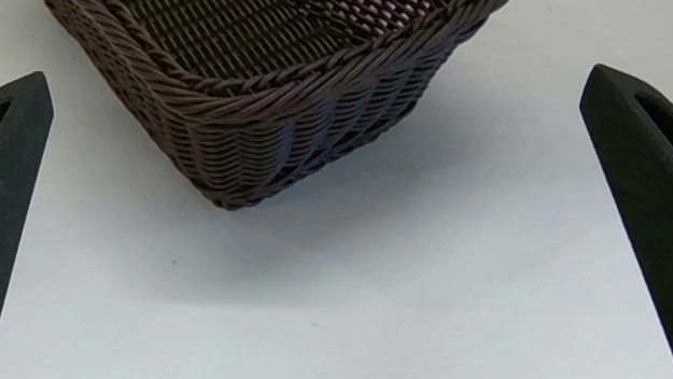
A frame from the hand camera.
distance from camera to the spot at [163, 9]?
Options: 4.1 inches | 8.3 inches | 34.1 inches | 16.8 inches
16.8 inches
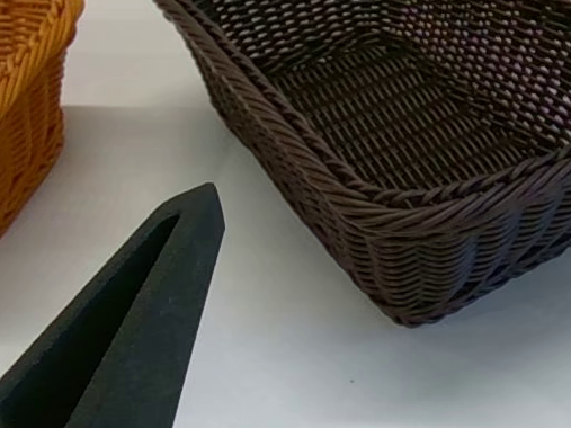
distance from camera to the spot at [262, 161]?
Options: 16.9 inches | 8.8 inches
16.9 inches
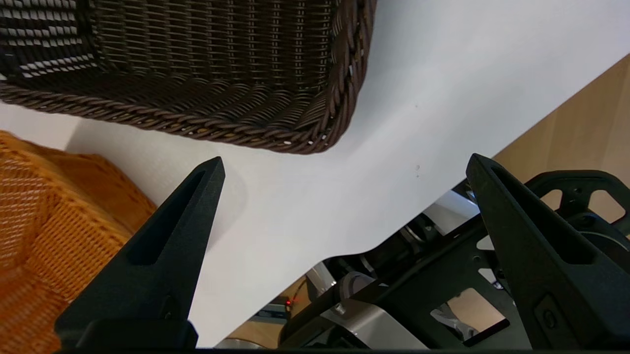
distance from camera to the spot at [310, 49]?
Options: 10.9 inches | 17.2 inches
10.9 inches
